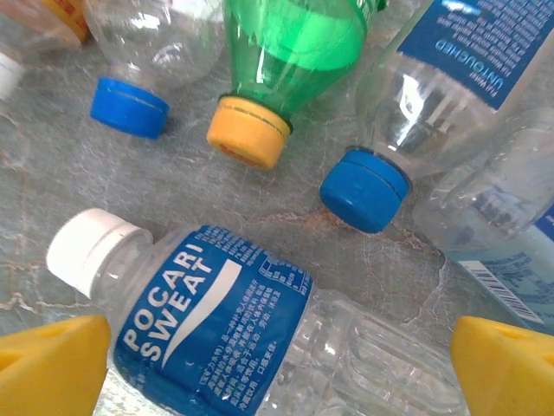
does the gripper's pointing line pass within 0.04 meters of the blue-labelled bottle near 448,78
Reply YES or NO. NO
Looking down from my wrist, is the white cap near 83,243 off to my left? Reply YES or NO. YES
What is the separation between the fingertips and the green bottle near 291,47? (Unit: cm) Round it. 10
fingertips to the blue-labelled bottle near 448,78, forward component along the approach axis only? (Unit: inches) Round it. 2
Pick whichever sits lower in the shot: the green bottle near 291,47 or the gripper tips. the gripper tips
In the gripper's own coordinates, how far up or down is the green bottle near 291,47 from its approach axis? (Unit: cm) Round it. 7 up
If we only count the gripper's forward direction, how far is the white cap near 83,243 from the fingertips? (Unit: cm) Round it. 3
